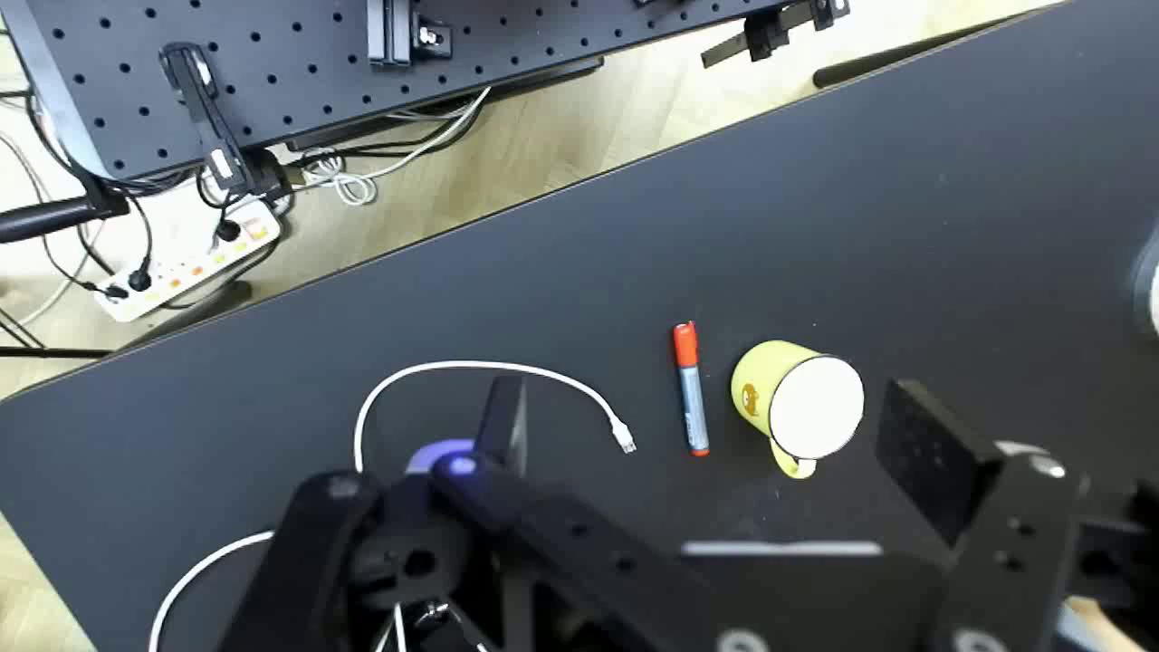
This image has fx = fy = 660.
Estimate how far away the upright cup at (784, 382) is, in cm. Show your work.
True span ≈ 11.8 cm
Opposite edges: (753, 348), (842, 446)
Span in the image = √((842 − 753)² + (446 − 348)²) = 132 px
Depth = focal length × true span ÷ span in the image = 660 × 11.8 ÷ 132 = 59.0 cm
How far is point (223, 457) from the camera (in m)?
0.543
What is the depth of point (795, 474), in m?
0.638
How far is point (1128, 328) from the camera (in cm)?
77.1
